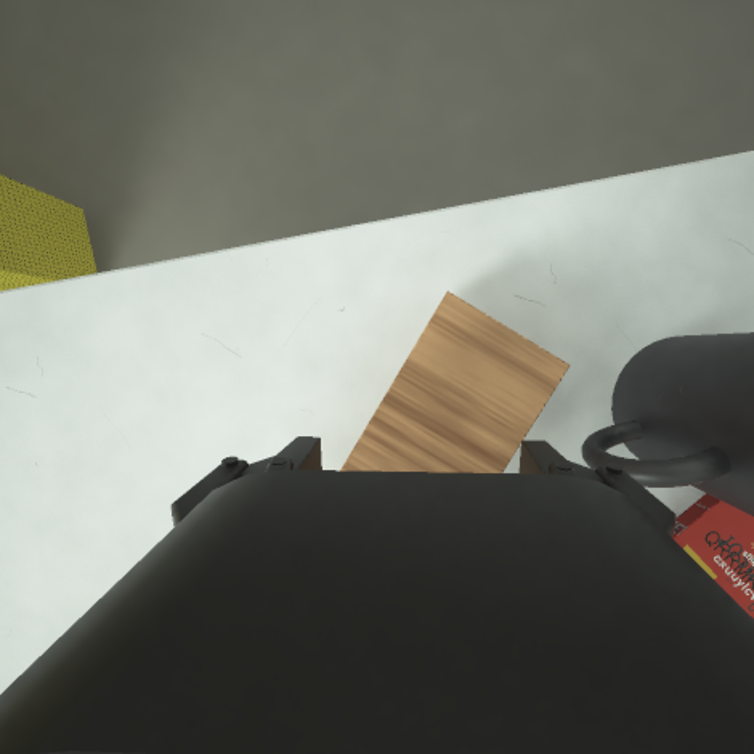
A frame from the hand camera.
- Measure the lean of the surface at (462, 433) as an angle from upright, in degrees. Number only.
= 90
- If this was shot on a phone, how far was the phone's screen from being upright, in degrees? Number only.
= 82
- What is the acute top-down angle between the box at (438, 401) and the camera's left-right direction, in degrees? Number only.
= 60
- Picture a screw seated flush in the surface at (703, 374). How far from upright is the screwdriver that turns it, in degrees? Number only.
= 90
